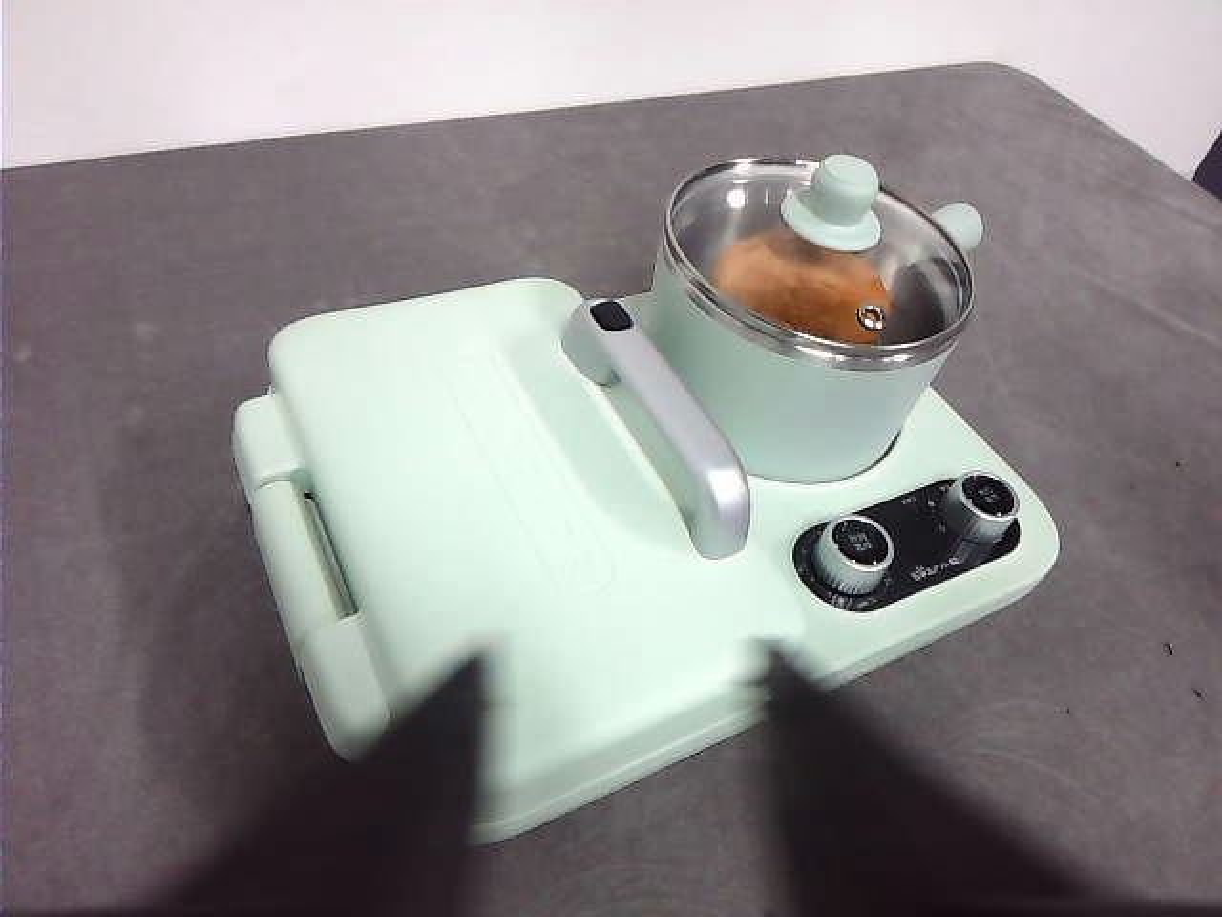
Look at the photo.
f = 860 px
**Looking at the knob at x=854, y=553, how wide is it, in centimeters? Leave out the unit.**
3.2

